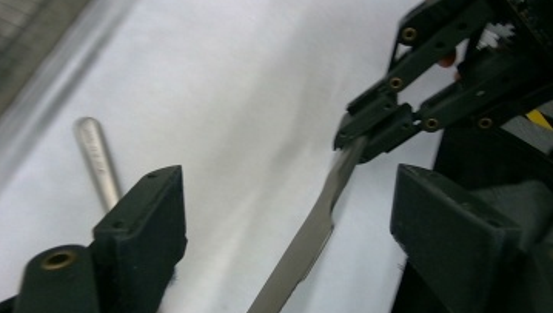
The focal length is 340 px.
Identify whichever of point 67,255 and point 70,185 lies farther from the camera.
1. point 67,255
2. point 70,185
2
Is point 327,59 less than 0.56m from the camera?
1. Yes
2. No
1
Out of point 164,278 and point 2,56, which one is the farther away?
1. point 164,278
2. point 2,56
2
